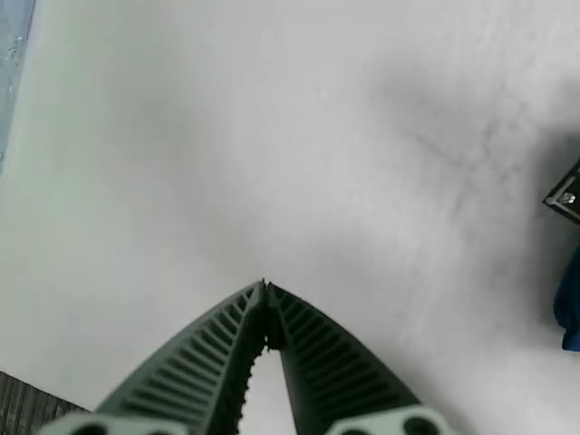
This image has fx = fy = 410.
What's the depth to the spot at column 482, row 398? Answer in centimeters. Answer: 26 cm.
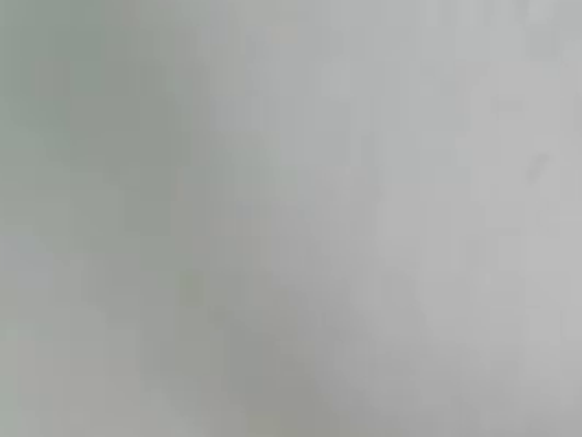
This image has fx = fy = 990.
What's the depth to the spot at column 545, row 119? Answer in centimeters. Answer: 28 cm.
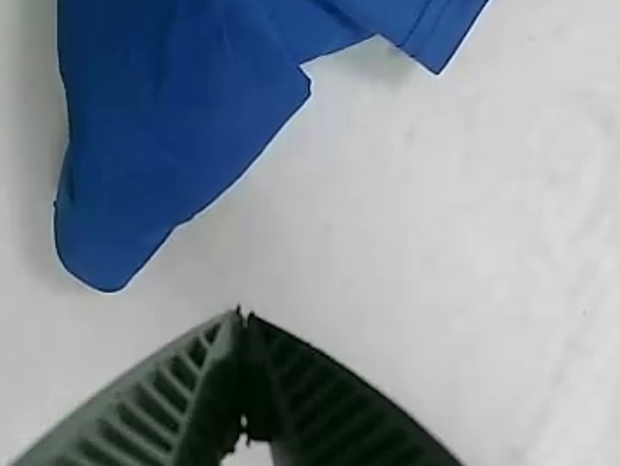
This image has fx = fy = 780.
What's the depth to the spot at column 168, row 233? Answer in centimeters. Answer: 28 cm.
